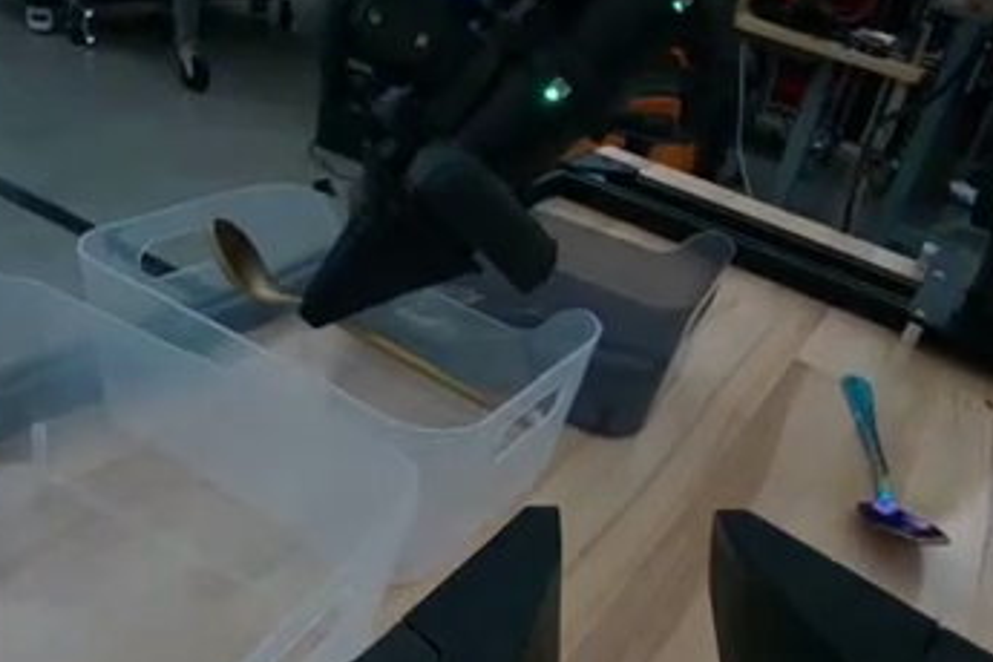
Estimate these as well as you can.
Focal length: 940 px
my fingertips and the gold spoon located at [271, 289]: how far apart?
39.8 cm
